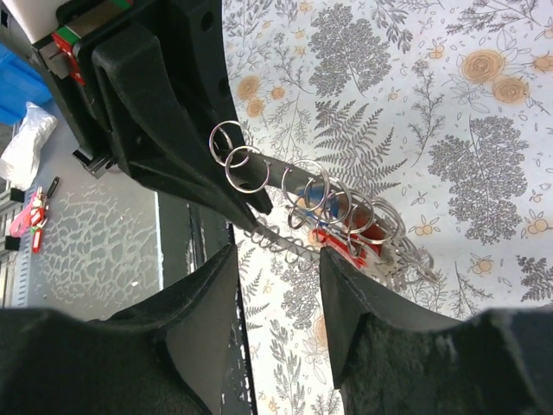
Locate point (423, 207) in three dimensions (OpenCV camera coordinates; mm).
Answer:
(151, -4, 354)

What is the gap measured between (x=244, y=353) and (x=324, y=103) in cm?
32.9

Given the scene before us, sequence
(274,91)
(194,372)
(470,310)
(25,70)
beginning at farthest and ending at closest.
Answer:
1. (25,70)
2. (274,91)
3. (470,310)
4. (194,372)

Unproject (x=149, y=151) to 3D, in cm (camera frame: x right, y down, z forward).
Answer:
(-6.9, -3.2, 17.9)

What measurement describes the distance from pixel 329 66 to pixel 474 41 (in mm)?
169

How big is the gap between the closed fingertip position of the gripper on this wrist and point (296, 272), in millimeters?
258

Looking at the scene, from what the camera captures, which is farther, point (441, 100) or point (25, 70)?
point (25, 70)

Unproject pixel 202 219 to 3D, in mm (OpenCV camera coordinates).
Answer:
(-110, 11, 485)

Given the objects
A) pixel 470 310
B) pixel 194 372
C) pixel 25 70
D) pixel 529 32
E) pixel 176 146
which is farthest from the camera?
pixel 25 70

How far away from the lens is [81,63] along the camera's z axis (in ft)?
0.369

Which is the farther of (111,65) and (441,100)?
(441,100)

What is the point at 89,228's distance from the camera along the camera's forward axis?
59.5cm

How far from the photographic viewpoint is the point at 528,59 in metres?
0.341

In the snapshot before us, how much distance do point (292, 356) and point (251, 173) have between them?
0.922ft

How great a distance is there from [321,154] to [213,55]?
28.7cm

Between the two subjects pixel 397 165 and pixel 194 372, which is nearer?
pixel 194 372

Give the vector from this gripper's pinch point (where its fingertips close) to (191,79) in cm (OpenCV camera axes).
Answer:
(-3.9, -7.8, 0.3)

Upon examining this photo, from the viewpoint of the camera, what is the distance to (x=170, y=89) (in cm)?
13.6

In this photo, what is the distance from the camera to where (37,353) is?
3.2 cm

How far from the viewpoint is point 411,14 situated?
0.413m

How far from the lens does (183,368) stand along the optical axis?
0.064 metres

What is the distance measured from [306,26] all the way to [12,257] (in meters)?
0.721

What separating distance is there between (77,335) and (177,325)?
2.8 cm

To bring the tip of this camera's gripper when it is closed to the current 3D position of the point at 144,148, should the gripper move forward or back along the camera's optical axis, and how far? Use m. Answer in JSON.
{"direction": "forward", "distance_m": 0.027}

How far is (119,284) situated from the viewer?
52.7 centimetres

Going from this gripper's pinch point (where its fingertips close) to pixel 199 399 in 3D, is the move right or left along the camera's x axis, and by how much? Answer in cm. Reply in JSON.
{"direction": "left", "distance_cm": 1.8}

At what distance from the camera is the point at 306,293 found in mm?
390
